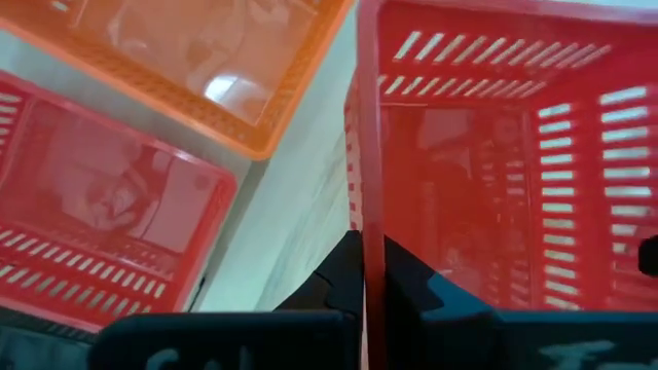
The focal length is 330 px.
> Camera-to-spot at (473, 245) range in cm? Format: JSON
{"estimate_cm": 19.3}
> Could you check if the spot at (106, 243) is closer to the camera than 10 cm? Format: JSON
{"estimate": false}
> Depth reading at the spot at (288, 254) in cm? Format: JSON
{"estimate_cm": 30.0}
